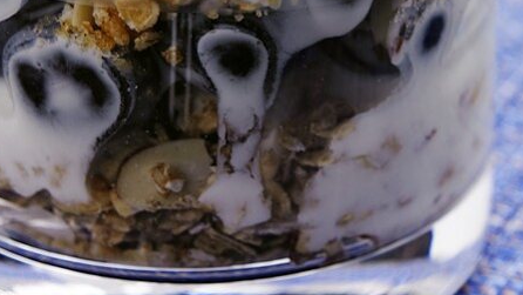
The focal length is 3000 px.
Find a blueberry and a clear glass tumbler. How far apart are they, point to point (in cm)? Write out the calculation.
Blueberry: at (66, 82), depth: about 37.4 cm
Clear glass tumbler: at (192, 38), depth: about 36.8 cm
Gap in the image plane: about 1.7 cm
Depth gap = 37.4 - 36.8 = 0.6 cm
Total distance = sqrt(gap in the image plane^2 + depth gap^2) = sqrt(1.7^2 + 0.6^2) = 1.8 cm
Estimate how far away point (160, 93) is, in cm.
37.2
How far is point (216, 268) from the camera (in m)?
0.384
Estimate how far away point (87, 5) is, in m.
0.369
